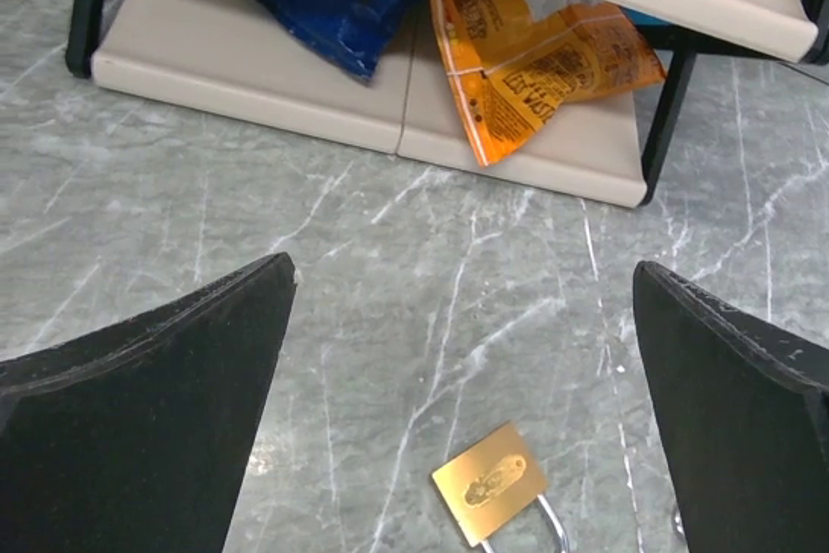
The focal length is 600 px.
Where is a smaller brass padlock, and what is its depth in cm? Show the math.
Location: (488, 485)
Edge pixels: (463, 534), (545, 487)
Span in pixels = √((545 - 463)² + (534 - 487)²) = 95 px
Physical span ≈ 6.2 cm
Distance from the camera = focal length × physical span / span in pixels = 600 × 6.2 / 95 = 39.2 cm
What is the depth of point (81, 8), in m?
0.421
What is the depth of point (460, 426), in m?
0.413
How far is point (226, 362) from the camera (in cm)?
11.4
